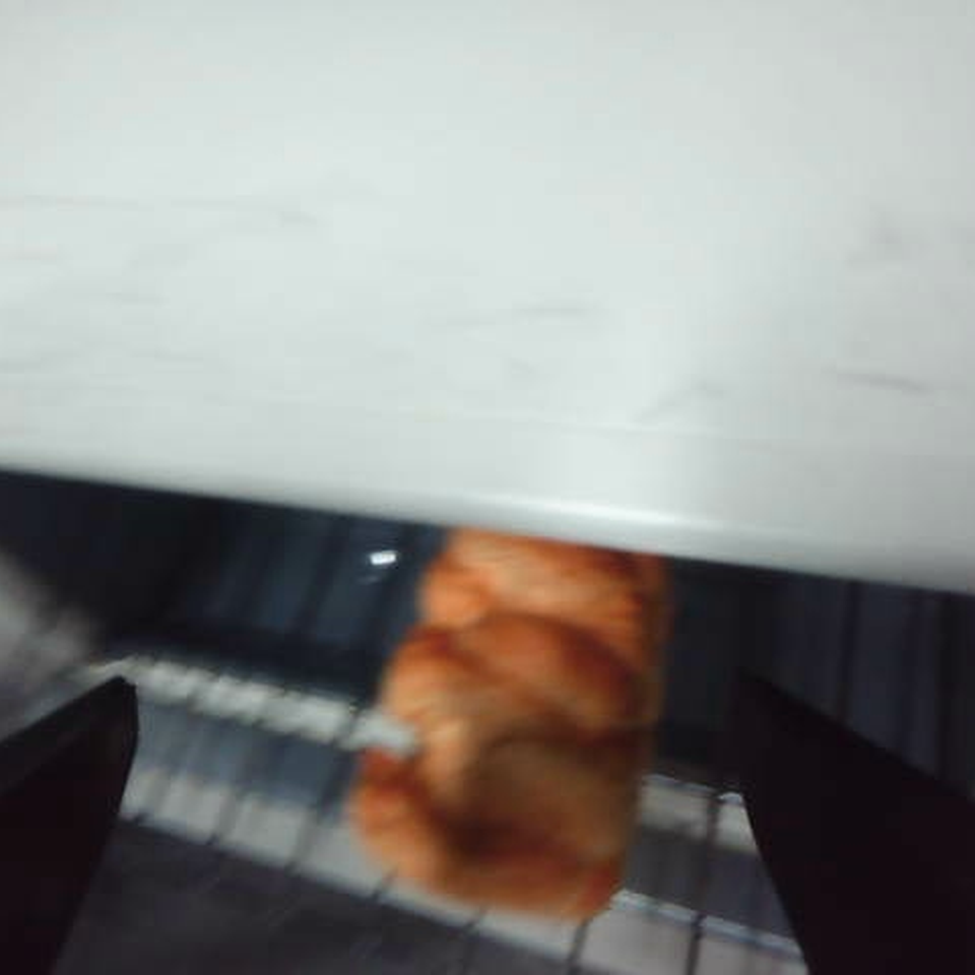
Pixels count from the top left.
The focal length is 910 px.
How far is the bread from the tool's pointing line, up or down, in the wrist camera image? I need it in inches. Number only. Positive means up. -1.2
How far left or right of the fingertips is the bread? I need it in inches. Number only. Positive means right. 0.6
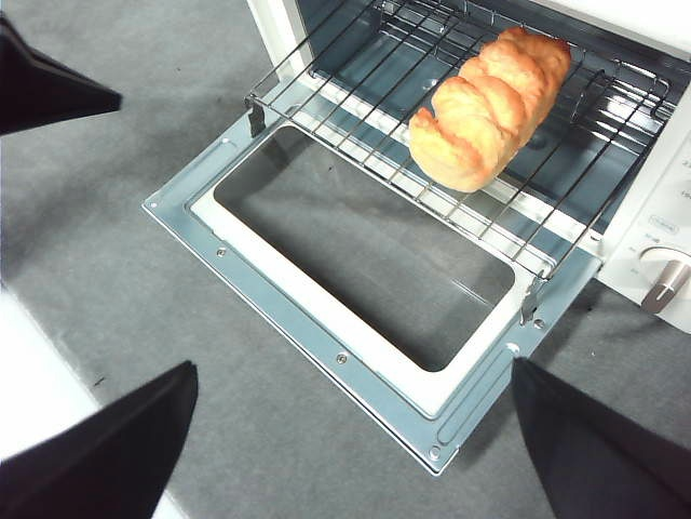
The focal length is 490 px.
How far is the rack @ (408,74) from the tool's pointing line, up or down, in the wrist camera image? I need it in inches. Number only. Positive means up. 2.7
How far left or right of the fingertips is the rack @ (408,74)? I need it in inches. Number only. Positive means right. 1.9
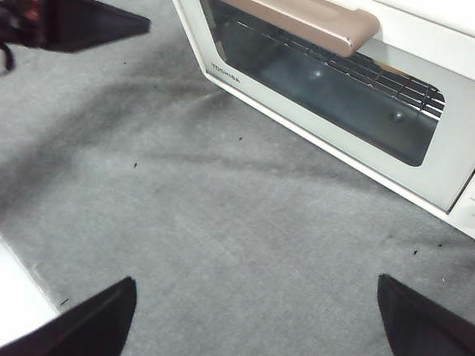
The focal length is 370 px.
How far is the oven @ (474,124) from the tool's pointing line, up or down, in the wrist camera image? I need it in inches. Number only. Count up as positive. 1.3
How far left or right of the fingertips is the oven @ (474,124)? I need it in inches. Number only. Use signs: + is right. 5.0
